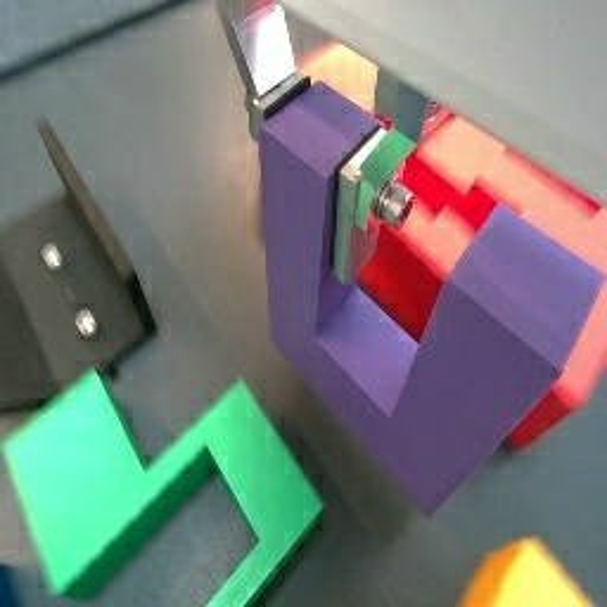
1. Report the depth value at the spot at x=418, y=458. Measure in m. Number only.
0.14
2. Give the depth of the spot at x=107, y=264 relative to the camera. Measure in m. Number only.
0.24
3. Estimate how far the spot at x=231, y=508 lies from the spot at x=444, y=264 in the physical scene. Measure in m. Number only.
0.15
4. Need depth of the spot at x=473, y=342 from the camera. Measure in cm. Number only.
10
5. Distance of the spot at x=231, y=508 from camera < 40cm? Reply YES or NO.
YES
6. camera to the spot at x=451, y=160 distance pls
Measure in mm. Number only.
246
